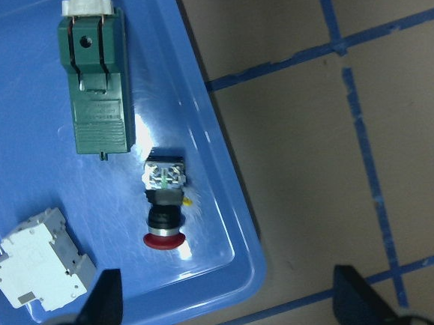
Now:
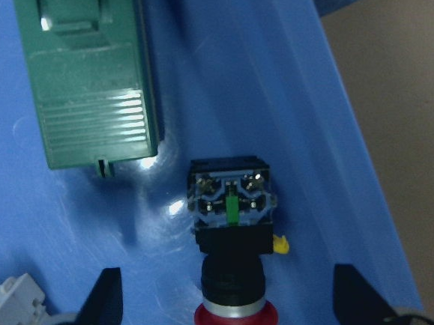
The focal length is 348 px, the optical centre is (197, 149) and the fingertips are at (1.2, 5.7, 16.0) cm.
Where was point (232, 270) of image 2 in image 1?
[163, 212]
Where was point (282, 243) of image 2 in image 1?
[187, 200]
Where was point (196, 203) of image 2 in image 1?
[147, 177]
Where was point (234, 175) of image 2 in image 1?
[166, 165]
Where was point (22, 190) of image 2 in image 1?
[59, 163]
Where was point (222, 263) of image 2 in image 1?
[158, 208]
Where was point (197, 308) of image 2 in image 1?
[146, 233]
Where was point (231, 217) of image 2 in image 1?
[163, 185]
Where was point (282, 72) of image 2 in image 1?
[194, 117]
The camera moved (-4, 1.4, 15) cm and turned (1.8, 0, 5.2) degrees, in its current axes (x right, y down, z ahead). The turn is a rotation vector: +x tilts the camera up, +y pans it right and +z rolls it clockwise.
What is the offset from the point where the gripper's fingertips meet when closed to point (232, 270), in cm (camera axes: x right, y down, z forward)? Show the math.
Same point in image 1: (163, 212)
Lens distortion: small
Corrected for the turn = (163, 212) rotated by (-1.8, 0, -5.2) degrees = (169, 226)
Shift in x = 169 - 232 = -63 px
Pixels from centre = 169 - 197 = -28 px
Depth = (focal length * move right - pixels from centre * move ahead) / shift = (348 * (-4) - (-28) * 15) / (-63) = (-1392 - (-420)) / (-63) = -972 / (-63) = 15.4 cm
Right of the camera = (x - centre x) * depth / focal length = (232 - 197) * 15.4 / 348 = 1.5 cm
Down from the camera = (y - centre y) * depth / focal length = (270 - 149) * 15.4 / 348 = 5.4 cm
From the fingertips = (right, down, depth) - fingertips = (1.5, 5.4, 15.4) - (1.2, 5.7, 16.0) = (0.3, -0.3, -0.6) cm
Is that point where the fingertips would close? yes
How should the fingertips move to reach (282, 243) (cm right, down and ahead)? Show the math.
Same point in image 1: (187, 200)
Lens distortion: small
Corrected for the turn = (187, 200) rotated by (-1.8, 0, -5.2) degrees = (192, 212)
Shift in x = 192 - 282 = -90 px
Pixels from centre = 192 - 197 = -5 px
Depth = (focal length * move right - pixels from centre * move ahead) / shift = (348 * (-4) - (-5) * 15) / (-90) = (-1392 - (-75)) / (-90) = -1317 / (-90) = 14.6 cm
Right of the camera = (x - centre x) * depth / focal length = (282 - 197) * 14.6 / 348 = 3.6 cm
Down from the camera = (y - centre y) * depth / focal length = (243 - 149) * 14.6 / 348 = 3.9 cm
From the fingertips = (right, down, depth) - fingertips = (3.6, 3.9, 14.6) - (1.2, 5.7, 16.0) = (2.4, -1.8, -1.4) cm
Is that point where the fingertips would close? no
